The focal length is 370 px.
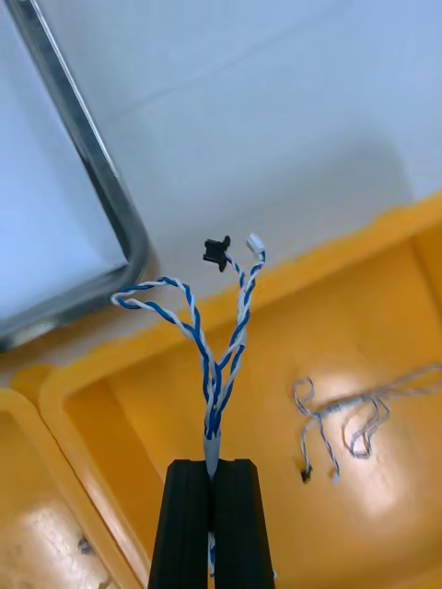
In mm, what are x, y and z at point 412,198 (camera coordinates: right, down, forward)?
(153, -74, 277)

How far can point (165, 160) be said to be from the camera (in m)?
0.271

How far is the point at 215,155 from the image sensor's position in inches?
10.65

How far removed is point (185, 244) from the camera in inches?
11.04

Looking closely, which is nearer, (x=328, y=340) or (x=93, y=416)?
(x=93, y=416)

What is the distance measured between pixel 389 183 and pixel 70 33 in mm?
257

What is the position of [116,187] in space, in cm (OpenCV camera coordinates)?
(-6.8, -7.6, 25.6)

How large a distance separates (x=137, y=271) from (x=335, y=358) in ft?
0.558

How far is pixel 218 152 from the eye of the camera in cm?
27.0

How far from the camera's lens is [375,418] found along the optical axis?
0.300 metres

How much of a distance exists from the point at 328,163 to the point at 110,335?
8.43 inches

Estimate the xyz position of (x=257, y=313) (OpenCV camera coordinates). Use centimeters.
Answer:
(3.5, 1.5, 28.6)

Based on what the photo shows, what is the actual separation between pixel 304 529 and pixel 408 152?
0.324 metres

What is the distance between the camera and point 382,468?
30.8 centimetres

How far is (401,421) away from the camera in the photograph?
30.1cm

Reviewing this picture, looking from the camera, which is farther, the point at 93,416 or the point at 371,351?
the point at 371,351

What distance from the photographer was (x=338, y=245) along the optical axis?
21.4 centimetres

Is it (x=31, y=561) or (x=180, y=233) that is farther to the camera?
(x=31, y=561)

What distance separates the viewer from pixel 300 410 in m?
0.298

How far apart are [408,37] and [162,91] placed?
0.183 metres

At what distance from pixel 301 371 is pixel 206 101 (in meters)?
0.219
